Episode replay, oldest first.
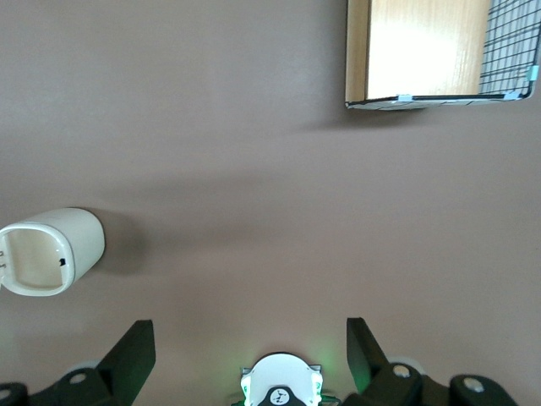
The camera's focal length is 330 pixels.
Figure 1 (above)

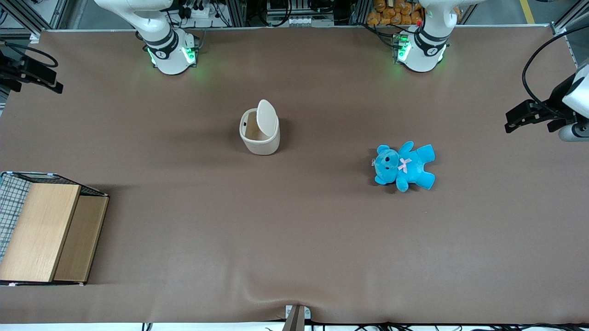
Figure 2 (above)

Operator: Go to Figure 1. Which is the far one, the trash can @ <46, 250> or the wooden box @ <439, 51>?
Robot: the trash can
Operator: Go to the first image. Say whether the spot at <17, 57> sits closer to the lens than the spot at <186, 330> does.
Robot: yes
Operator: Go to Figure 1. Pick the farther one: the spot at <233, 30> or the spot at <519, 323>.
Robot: the spot at <519, 323>
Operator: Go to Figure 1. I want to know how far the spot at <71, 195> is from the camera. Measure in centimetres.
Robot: ~65.6cm
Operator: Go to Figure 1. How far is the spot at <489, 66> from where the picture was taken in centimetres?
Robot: ~43.6cm
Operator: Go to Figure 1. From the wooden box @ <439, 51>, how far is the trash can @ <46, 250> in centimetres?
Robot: ~70.8cm
